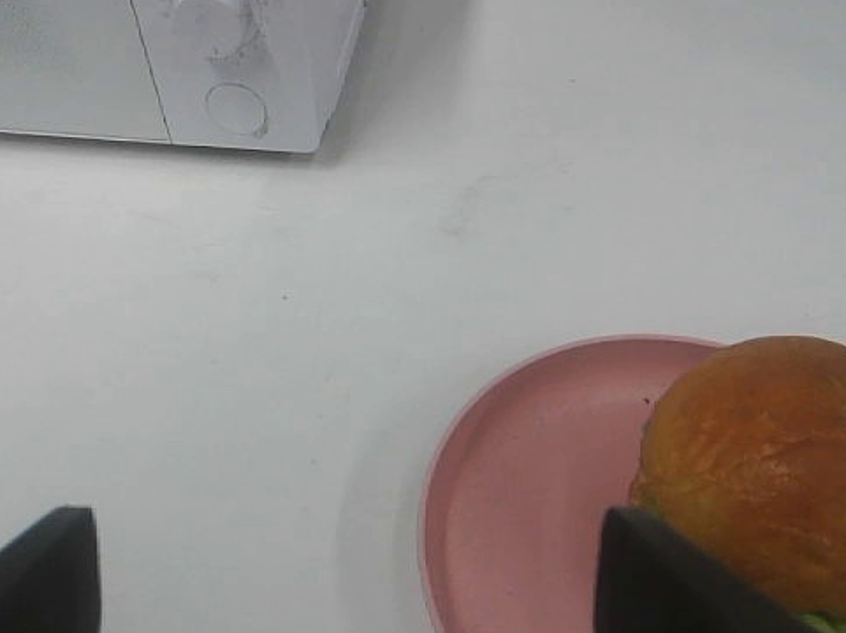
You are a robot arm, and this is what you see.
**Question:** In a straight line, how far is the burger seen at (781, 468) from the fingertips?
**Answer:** 21.7 cm

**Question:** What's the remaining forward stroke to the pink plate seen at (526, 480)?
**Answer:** 23.9 cm

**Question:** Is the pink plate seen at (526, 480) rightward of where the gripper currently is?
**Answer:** Yep

